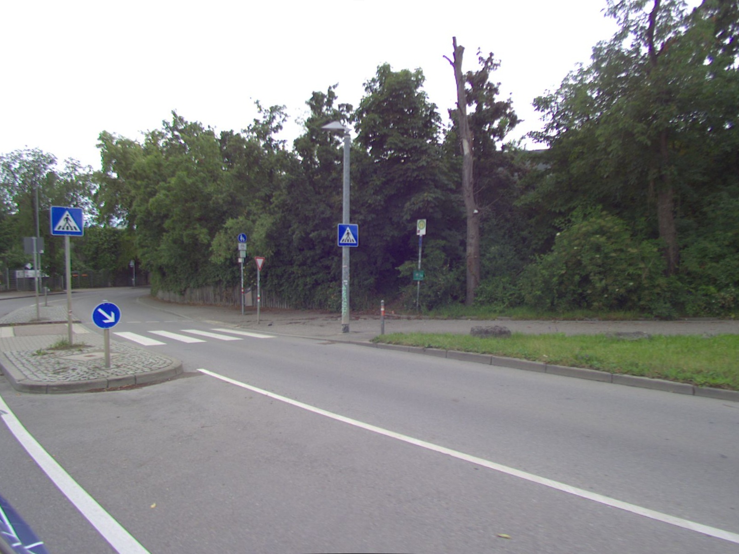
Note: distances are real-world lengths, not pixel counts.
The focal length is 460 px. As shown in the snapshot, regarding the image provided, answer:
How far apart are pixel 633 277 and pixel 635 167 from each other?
11.1 ft

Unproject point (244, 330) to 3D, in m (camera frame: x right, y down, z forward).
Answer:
(-4.43, 1.84, 16.26)

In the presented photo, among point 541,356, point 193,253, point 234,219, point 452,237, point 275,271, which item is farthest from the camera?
point 193,253

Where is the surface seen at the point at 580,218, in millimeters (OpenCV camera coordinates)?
(7165, -1947, 15793)

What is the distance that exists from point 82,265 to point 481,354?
231ft

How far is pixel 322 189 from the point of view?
20.5 meters

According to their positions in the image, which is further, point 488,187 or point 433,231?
point 488,187

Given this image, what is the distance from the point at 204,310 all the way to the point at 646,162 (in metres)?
21.8

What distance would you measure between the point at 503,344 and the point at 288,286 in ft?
46.4

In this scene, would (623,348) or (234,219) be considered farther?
(234,219)

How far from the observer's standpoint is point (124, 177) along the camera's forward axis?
37.9 meters

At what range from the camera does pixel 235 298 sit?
24739mm

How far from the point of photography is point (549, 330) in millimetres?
11899

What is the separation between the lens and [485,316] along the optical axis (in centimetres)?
1525

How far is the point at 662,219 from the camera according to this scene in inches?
571

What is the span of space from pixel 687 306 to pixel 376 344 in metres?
9.35

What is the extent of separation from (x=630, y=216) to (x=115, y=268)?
64.9 metres

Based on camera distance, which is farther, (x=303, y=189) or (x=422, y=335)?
(x=303, y=189)

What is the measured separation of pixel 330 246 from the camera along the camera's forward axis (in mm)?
20115

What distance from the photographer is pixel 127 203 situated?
37.4 meters

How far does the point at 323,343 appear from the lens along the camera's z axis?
12.1 meters

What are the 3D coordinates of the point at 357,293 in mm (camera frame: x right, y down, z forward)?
(-538, 703, 19860)

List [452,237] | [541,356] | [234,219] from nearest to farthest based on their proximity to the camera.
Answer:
[541,356]
[452,237]
[234,219]
